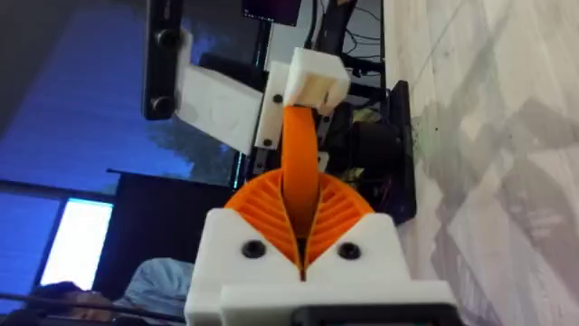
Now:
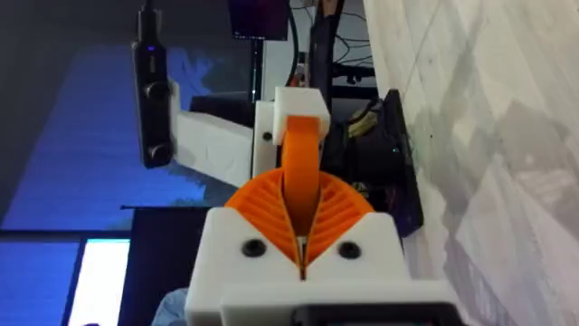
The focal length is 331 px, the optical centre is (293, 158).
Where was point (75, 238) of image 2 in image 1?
[56, 196]
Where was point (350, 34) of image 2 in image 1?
[359, 31]
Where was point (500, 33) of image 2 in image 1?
[525, 30]
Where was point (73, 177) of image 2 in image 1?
[62, 135]
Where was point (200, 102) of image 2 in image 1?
[209, 60]
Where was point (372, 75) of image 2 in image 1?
[379, 68]
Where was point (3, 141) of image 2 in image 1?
out of view
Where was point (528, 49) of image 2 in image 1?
[553, 47]
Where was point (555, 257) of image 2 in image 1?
[549, 254]
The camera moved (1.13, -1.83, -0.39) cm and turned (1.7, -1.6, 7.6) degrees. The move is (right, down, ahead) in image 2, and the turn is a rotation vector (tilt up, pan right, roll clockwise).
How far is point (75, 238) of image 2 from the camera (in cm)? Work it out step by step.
Match in image 1: (56, 196)
Lens distortion: small
Without the rotation = (56, 196) rotated by (-1.7, 1.6, -7.6) degrees = (76, 235)
Disparity in y = 235 − 238 = -3 px, too small to triangulate
Estimated depth ≈ 212.9 cm
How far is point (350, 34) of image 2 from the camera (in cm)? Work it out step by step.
Match in image 1: (359, 31)
Lens distortion: small
Without the rotation = (359, 31) rotated by (-1.7, 1.6, -7.6) degrees = (351, 33)
Disparity in x = 351 − 350 = 1 px, too small to triangulate
Estimated depth ≈ 267.4 cm
